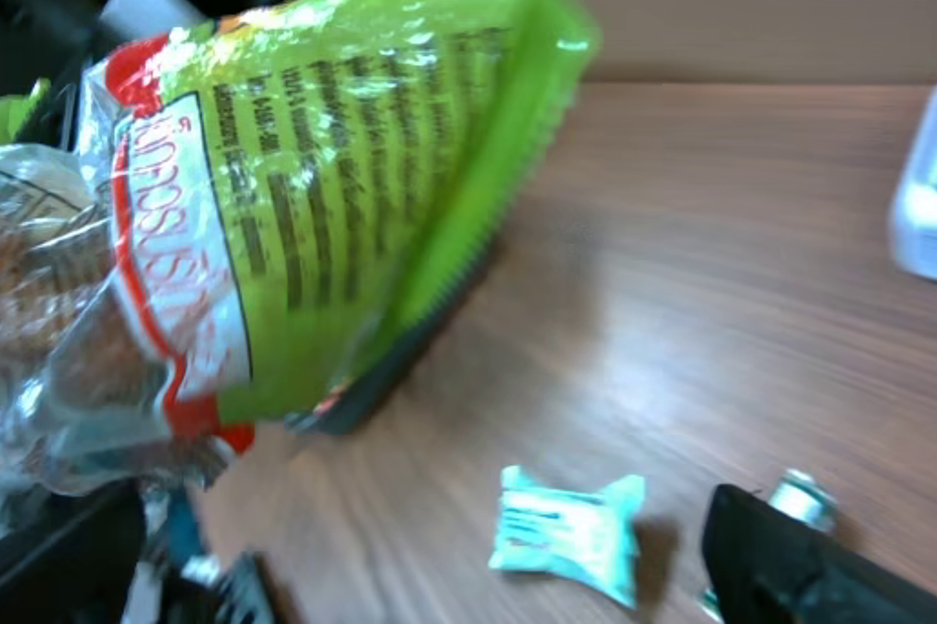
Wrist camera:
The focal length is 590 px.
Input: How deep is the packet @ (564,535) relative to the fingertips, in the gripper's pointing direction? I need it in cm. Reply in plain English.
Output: The packet @ (564,535): 23 cm.
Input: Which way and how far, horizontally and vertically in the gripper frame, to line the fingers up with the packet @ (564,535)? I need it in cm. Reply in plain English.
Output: The gripper should go 10 cm right and 25 cm down.
